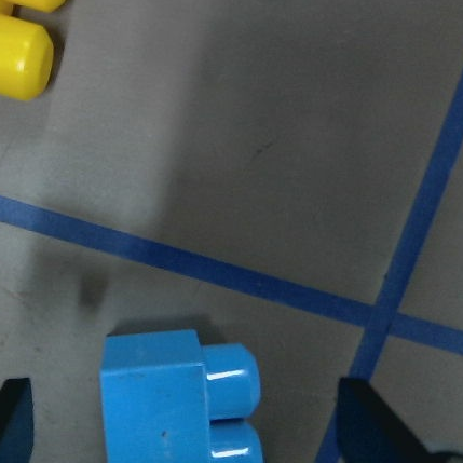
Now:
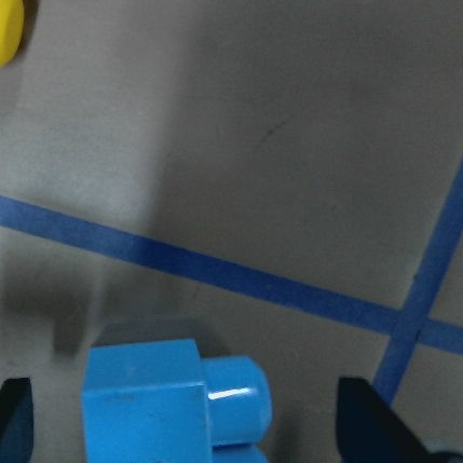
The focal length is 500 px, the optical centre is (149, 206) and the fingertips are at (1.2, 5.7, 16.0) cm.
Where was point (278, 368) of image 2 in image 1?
[268, 355]
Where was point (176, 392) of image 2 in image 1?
[179, 372]
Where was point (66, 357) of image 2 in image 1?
[85, 345]
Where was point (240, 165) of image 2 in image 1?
[234, 180]
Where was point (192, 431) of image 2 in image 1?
[193, 405]
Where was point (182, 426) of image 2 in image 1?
[185, 401]
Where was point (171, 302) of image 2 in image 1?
[175, 297]
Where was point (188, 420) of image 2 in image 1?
[189, 396]
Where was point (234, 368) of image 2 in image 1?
[229, 353]
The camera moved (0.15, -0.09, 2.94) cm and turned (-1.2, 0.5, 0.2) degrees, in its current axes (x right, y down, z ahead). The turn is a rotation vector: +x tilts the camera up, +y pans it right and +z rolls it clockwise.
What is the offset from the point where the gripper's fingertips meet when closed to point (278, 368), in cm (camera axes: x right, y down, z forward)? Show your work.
Match in image 1: (268, 355)
Lens distortion: small
Without the rotation = (268, 355) rotated by (1.2, -0.5, -0.2) degrees = (263, 343)
Parallax in y = 343 - 368 = -25 px
Pixels from centre = 343 - 206 = 137 px
Depth = (focal length * move down - pixels from centre * move ahead) / parallax = (500 * (-0.09) - 137 * 2.94) / (-25) = (-45 - 402.78) / (-25) = -447.78 / (-25) = 17.9 cm
Right of the camera = (x - centre x) * depth / focal length = (278 - 149) * 17.9 / 500 = 4.6 cm
Down from the camera = (y - centre y) * depth / focal length = (368 - 206) * 17.9 / 500 = 5.8 cm
Offset = (right, down, depth) - fingertips = (4.6, 5.8, 17.9) - (1.2, 5.7, 16.0) = (3.4, 0.1, 1.9) cm
If I closed now, would that point be between the fingertips? no
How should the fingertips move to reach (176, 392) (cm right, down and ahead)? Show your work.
Match in image 1: (179, 372)
Lens distortion: small
Without the rotation = (179, 372) rotated by (1.2, -0.5, -0.2) degrees = (175, 360)
Parallax in y = 360 - 392 = -32 px
Pixels from centre = 360 - 206 = 154 px
Depth = (focal length * move down - pixels from centre * move ahead) / parallax = (500 * (-0.09) - 154 * 2.94) / (-32) = (-45 - 452.76) / (-32) = -497.76 / (-32) = 15.6 cm
Right of the camera = (x - centre x) * depth / focal length = (176 - 149) * 15.6 / 500 = 0.8 cm
Down from the camera = (y - centre y) * depth / focal length = (392 - 206) * 15.6 / 500 = 5.8 cm
Offset = (right, down, depth) - fingertips = (0.8, 5.8, 15.6) - (1.2, 5.7, 16.0) = (-0.4, 0.1, -0.4) cm
If I closed now, would that point be between the fingertips? yes
